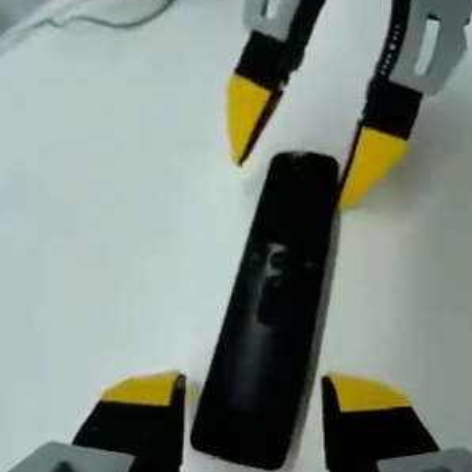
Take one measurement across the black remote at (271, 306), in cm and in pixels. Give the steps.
Physical span ~ 3.6 cm
Edges: (232, 295), (317, 320)
Apparent span = sqrt((317 - 232)**2 + (320 - 295)**2) = 89 px
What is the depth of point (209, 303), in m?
0.151
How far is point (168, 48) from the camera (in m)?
0.315
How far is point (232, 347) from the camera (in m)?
0.122
